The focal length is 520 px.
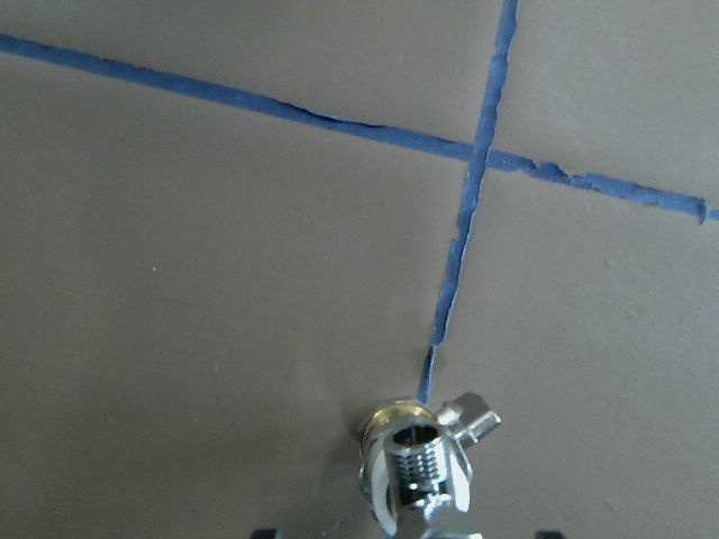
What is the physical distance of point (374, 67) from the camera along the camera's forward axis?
0.943ft

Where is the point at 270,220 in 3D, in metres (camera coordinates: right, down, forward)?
(-0.049, -0.026, 0.281)

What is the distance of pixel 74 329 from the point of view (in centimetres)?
27.6

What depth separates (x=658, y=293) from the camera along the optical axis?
28.1 cm

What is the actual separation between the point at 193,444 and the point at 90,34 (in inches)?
9.08

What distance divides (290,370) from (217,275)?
0.06 m

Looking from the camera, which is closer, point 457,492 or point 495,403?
point 457,492

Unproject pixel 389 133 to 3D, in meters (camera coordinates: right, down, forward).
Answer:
(0.016, -0.074, 0.285)

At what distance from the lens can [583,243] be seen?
0.927ft

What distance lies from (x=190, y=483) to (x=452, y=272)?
17.7 cm

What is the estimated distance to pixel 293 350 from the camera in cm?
27.6

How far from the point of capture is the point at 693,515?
27.3 centimetres

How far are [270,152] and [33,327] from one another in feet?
0.51

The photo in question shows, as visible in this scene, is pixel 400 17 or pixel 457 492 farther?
pixel 400 17

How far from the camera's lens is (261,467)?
272 millimetres

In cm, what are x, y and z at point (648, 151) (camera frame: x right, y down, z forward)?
(15.9, -6.5, 28.7)

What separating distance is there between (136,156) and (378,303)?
15.4cm

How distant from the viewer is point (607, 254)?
28.2cm

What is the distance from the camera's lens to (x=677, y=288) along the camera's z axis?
0.28 metres

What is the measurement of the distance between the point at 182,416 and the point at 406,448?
0.13 m
